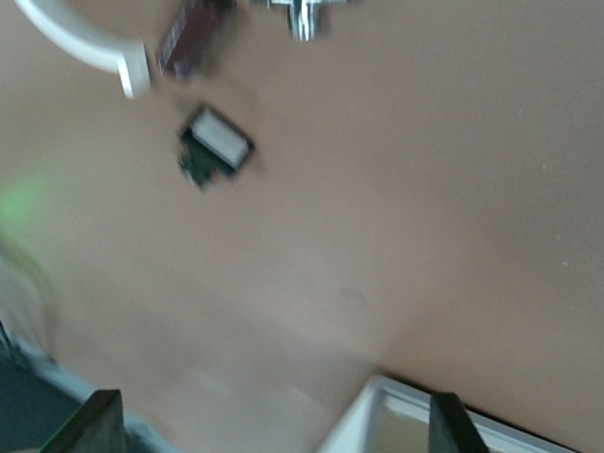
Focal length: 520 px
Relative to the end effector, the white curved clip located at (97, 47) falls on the left.
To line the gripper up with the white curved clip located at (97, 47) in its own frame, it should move 13.5 centimeters to the left and 16.6 centimeters up.
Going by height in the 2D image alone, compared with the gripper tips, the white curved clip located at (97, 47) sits higher.
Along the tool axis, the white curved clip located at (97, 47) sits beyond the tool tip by 20.5 centimeters.
